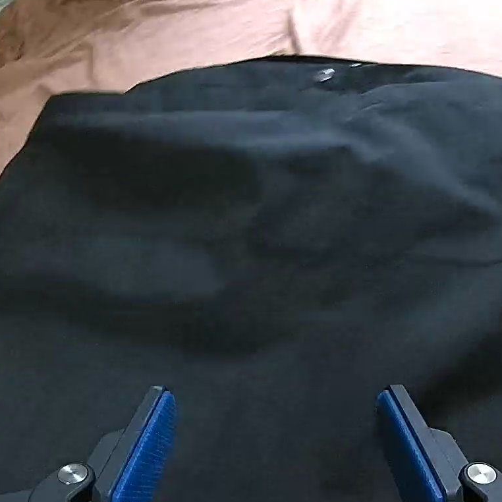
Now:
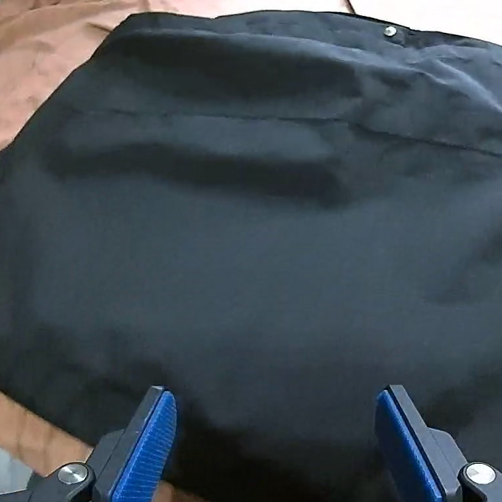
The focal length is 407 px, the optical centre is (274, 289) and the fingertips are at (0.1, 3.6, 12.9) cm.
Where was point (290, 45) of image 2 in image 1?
[195, 126]
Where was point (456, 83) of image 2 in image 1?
[392, 153]
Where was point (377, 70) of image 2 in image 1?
[289, 153]
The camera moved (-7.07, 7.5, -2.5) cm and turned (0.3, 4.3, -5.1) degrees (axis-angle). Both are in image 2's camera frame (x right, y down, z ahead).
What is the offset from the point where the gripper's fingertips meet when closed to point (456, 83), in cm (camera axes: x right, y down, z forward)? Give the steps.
In image 1: (392, 153)
Lens distortion: too large to triangulate
Estimated depth: about 23.3 cm
Right of the camera: about 12.5 cm
Down from the camera: about -14.2 cm
Offset = (right, down, depth) - fingertips = (12.5, -14.2, 23.3) - (0.1, 3.6, 12.9) = (12.4, -17.8, 10.4) cm
Between the fingers? no
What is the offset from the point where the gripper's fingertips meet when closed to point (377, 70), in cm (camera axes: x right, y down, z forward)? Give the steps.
In image 1: (289, 153)
Lens distortion: too large to triangulate
Estimated depth: about 24.4 cm
Right of the camera: about 7.1 cm
Down from the camera: about -15.1 cm
Offset = (right, down, depth) - fingertips = (7.1, -15.1, 24.4) - (0.1, 3.6, 12.9) = (7.0, -18.7, 11.5) cm
Between the fingers? no
